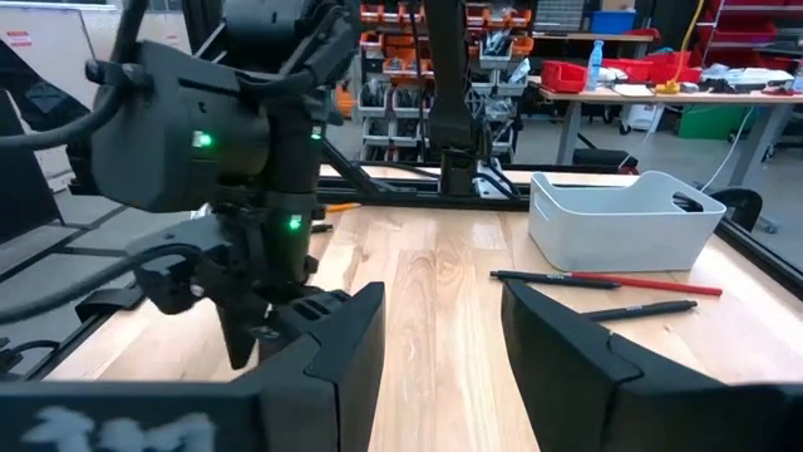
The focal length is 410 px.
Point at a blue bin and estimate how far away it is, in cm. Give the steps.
Pixel: (611, 23)
Edge pixels: (591, 22), (632, 22)
Span in pixels = 632 - 591 = 41 px
Real span ≈ 36.3 cm
Depth = focal length · real span / span in pixels = 410 · 36.3 / 41 = 363.0 cm
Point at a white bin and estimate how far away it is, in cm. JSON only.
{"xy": [604, 230], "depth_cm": 44.8}
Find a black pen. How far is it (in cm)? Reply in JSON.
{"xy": [640, 312], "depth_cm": 40.9}
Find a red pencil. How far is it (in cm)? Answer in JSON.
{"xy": [629, 281], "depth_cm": 45.7}
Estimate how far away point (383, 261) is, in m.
0.500
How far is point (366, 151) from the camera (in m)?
2.383
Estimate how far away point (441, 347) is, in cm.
37.1
